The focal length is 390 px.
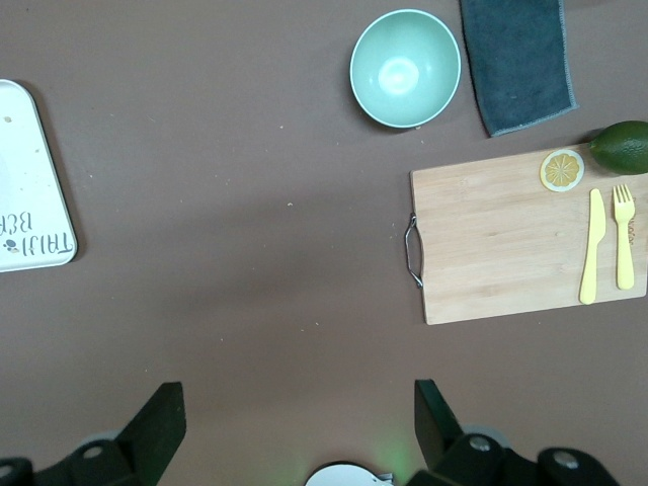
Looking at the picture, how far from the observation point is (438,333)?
2.013 ft

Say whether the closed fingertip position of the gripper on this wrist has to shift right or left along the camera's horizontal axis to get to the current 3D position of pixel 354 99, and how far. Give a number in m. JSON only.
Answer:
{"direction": "right", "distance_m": 0.049}

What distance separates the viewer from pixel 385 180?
21.85 inches

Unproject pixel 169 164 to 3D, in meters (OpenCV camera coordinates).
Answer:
(-0.223, -0.114, 0.556)

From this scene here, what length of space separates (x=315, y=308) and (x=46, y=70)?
19.76 inches

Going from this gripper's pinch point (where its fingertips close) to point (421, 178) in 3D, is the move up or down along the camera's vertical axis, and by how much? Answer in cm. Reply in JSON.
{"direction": "up", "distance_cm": 15.1}

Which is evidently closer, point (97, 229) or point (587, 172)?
point (587, 172)

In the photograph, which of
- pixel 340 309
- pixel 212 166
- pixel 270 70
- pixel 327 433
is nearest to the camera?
pixel 270 70

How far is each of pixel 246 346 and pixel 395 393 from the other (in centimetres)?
25.6

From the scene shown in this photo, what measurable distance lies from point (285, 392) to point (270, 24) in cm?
55.1

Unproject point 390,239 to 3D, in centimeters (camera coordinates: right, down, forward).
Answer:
(9.4, -0.7, 57.7)

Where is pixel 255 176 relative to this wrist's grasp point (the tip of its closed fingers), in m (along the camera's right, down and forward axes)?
(-0.090, -0.156, 0.394)

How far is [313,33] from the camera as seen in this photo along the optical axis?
0.508 metres

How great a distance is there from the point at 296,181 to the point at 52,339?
47.9 centimetres

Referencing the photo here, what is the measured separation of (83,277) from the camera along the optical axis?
0.604 m

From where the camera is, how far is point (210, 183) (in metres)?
0.562

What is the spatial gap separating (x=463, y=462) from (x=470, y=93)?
522 mm

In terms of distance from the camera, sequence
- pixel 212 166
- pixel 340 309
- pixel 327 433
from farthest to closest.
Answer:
pixel 327 433, pixel 340 309, pixel 212 166

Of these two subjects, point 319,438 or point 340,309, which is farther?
point 319,438

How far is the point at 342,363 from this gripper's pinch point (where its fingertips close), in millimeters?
489

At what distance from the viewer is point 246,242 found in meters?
0.584

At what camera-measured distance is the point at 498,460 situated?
0.098m

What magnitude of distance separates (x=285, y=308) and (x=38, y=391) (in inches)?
17.86

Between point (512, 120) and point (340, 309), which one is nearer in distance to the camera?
point (512, 120)

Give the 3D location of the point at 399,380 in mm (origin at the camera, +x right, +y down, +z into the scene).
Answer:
(119, 221, 637)

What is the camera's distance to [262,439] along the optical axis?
0.676m

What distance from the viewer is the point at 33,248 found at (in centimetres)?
59.1
